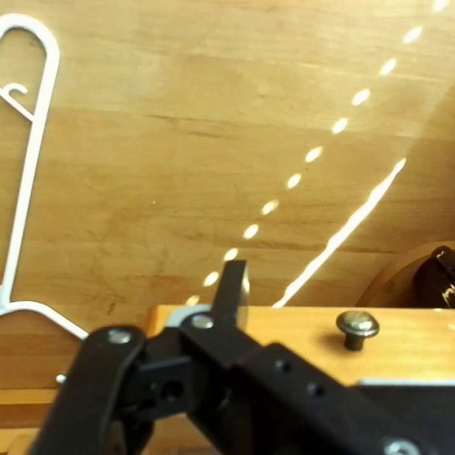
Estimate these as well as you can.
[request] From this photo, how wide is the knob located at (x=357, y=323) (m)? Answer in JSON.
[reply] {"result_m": 0.017}
